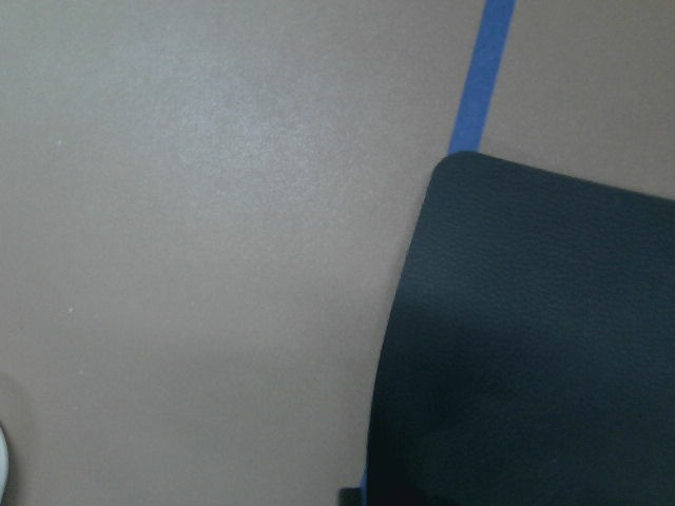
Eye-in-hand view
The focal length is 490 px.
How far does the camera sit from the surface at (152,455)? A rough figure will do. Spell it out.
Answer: Two hundred one millimetres
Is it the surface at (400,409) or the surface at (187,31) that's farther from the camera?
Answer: The surface at (187,31)
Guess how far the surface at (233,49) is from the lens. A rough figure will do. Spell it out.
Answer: Two hundred twelve millimetres
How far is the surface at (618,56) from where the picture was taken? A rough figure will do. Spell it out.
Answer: One hundred eighty-eight millimetres
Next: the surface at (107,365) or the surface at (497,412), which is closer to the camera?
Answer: The surface at (497,412)
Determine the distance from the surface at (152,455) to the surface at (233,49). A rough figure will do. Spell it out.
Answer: One hundred seventy-six millimetres
